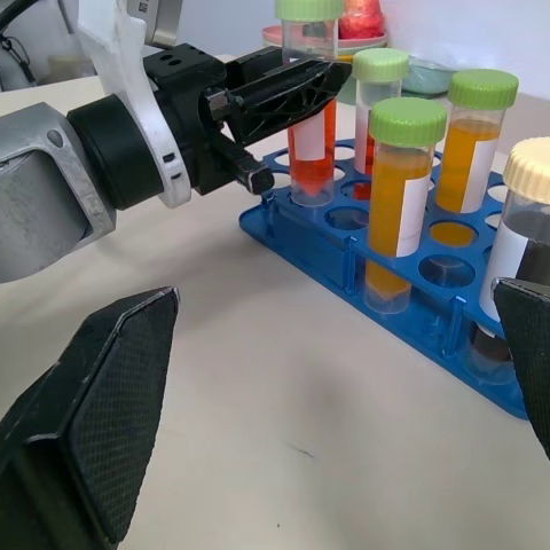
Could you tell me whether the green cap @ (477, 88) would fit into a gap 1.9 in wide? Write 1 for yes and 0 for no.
1

